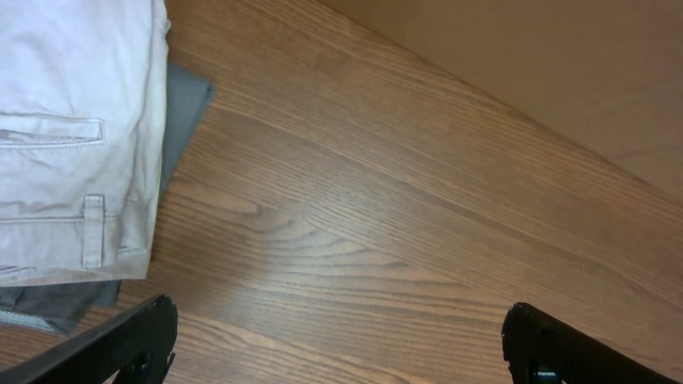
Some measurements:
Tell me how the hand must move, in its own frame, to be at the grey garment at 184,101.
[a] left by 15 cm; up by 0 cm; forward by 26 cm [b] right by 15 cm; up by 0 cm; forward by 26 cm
a
